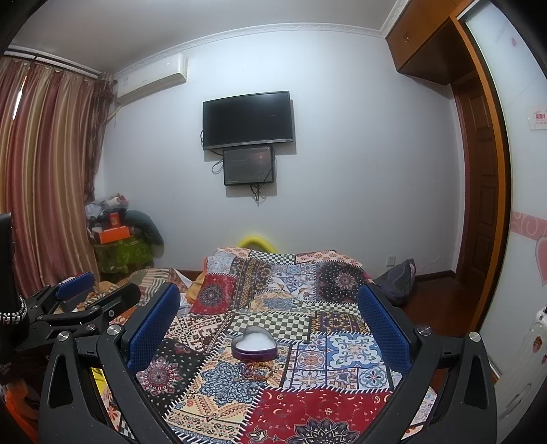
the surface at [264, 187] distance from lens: 165 centimetres
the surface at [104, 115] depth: 160 centimetres
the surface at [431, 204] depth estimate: 148 centimetres
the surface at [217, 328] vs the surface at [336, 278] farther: the surface at [336, 278]
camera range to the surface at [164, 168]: 172 centimetres
